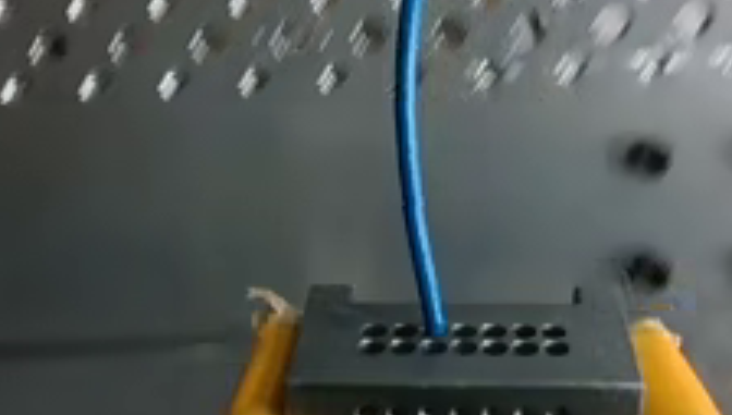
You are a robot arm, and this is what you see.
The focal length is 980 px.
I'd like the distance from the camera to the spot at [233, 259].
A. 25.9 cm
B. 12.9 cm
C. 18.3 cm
A
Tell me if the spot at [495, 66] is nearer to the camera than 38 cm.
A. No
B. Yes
B
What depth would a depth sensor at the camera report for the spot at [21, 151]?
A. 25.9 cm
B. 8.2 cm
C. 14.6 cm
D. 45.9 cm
A
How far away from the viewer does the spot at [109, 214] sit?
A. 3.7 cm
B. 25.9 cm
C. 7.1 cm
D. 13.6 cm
B
